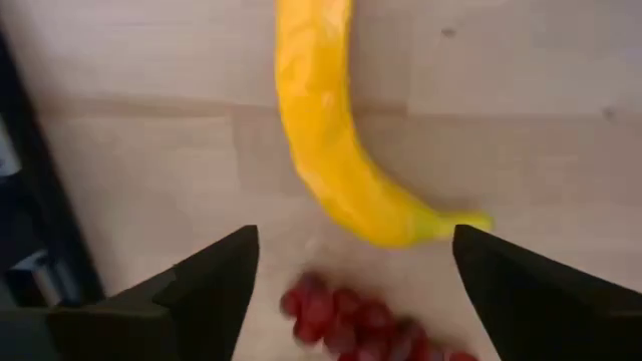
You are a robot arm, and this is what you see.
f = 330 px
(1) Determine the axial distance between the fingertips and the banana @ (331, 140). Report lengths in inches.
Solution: 1.5 in
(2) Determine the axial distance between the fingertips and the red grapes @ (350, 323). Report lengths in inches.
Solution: 1.9 in
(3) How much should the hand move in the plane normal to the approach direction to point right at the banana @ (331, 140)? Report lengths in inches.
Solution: left 0.3 in, up 1.0 in
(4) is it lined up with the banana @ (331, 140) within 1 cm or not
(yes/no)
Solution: no
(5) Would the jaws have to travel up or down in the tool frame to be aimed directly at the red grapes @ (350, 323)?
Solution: down
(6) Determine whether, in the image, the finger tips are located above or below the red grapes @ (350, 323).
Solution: above
